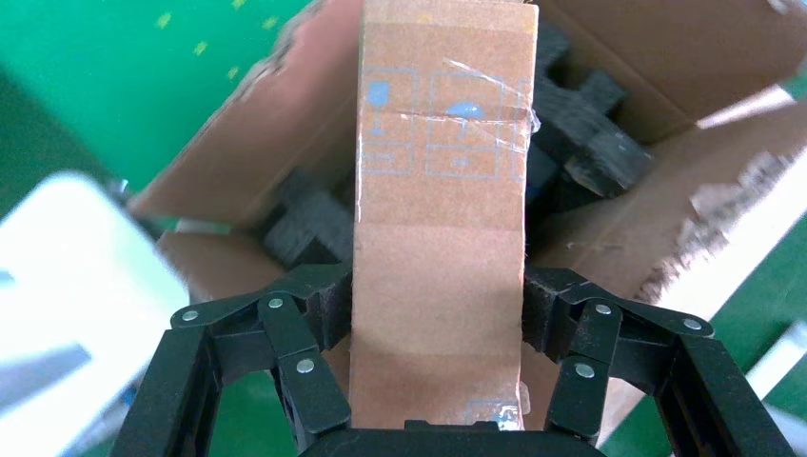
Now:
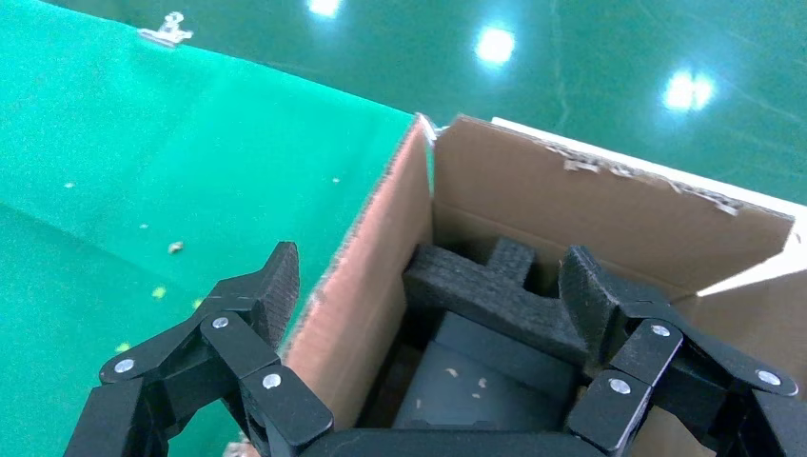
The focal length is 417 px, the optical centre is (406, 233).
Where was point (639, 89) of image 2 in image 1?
out of view
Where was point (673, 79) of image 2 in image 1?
out of view
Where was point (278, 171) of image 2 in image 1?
out of view
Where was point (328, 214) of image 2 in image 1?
out of view
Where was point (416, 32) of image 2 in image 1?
out of view
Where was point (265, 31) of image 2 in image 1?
out of view
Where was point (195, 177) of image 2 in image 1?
out of view
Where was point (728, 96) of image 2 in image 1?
out of view
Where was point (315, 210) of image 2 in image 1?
out of view
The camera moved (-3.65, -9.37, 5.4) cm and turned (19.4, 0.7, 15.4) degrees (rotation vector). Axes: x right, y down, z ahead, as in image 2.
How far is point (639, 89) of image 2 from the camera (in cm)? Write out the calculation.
In image 1: out of view, so can't triangulate
Estimated depth ≈ 52.9 cm
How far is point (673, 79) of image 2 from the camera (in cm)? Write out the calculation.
In image 1: out of view, so can't triangulate
Estimated depth ≈ 52.9 cm
